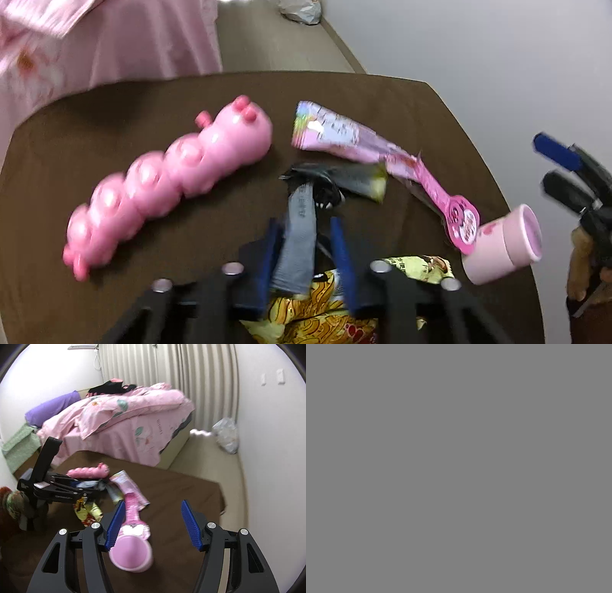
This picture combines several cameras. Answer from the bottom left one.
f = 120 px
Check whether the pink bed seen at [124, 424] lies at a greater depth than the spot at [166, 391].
No.
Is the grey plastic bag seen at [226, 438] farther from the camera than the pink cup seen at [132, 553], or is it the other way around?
grey plastic bag
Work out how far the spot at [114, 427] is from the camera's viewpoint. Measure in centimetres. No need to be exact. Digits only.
40
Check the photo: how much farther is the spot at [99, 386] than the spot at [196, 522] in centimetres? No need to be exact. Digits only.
50
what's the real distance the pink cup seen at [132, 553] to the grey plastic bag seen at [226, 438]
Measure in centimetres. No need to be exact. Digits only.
157
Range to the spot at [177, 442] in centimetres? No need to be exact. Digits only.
112
